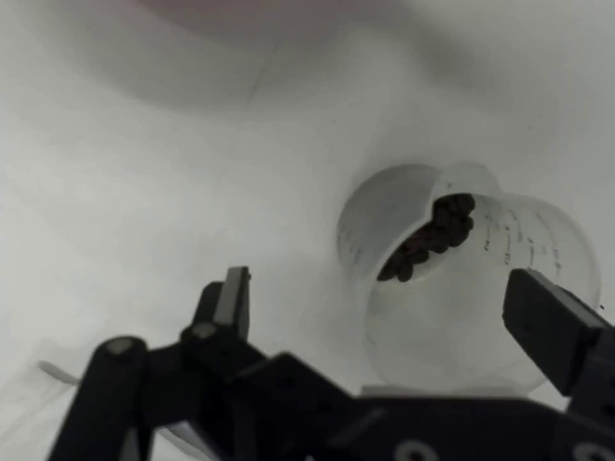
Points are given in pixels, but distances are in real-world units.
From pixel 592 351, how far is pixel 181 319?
0.193 meters

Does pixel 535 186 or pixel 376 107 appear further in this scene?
pixel 535 186

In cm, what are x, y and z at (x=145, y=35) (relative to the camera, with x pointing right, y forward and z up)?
(-7.0, 20.0, 8.4)

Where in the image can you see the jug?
(446, 339)

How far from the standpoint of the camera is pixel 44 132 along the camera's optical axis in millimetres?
209

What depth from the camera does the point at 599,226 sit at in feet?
0.838

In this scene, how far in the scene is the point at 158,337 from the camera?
0.251 m

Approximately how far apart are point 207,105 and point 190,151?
23mm

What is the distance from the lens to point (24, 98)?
20.4 cm

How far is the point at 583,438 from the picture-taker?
0.254 feet

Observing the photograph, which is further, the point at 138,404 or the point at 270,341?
the point at 270,341

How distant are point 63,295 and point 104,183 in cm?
6.5

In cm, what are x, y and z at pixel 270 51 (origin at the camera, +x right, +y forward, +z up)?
(-1.7, 20.8, 7.9)

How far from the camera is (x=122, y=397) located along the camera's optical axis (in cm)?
8.9

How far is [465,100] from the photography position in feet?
0.739

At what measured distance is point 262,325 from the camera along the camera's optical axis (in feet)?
0.838

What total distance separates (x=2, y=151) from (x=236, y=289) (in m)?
0.148

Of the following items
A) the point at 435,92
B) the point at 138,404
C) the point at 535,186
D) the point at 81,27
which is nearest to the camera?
the point at 138,404
